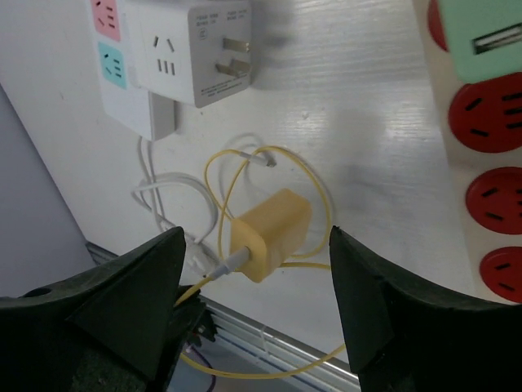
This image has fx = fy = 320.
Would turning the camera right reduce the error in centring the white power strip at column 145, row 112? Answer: No
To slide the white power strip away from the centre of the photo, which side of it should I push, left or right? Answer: Right
